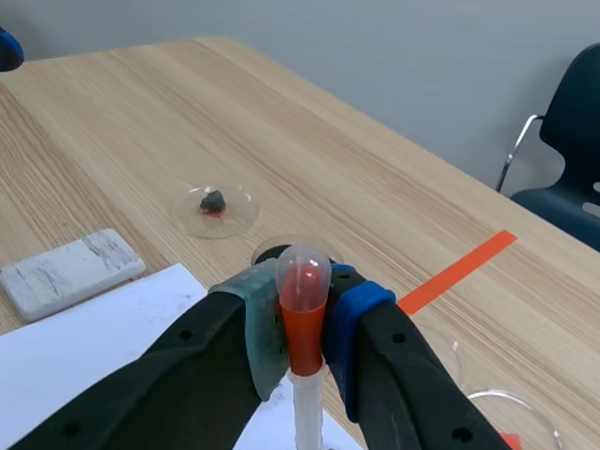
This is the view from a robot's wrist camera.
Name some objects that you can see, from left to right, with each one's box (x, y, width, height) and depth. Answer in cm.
- clear petri dish: [171, 183, 89, 56], 52.1 cm
- dark brown rock: [200, 190, 26, 24], 50.9 cm
- clear petri dish: [251, 234, 93, 31], 49.0 cm
- red tape strip: [398, 230, 119, 86], 48.1 cm
- clear petri dish: [416, 324, 47, 63], 42.7 cm

